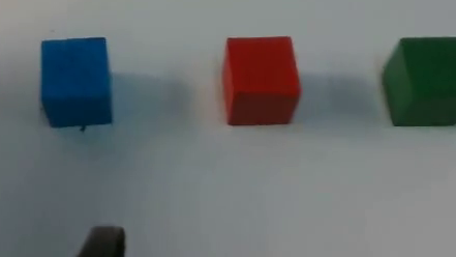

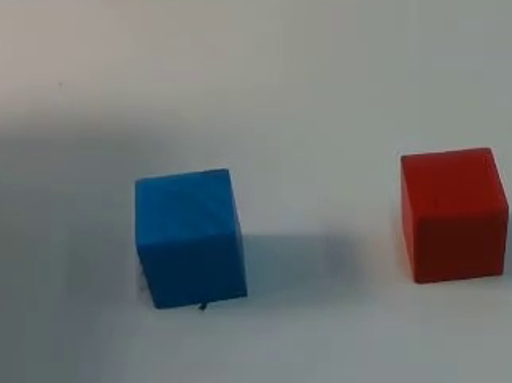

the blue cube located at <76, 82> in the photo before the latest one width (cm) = 5
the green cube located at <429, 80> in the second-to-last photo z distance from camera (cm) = 45
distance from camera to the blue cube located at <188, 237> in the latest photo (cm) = 48
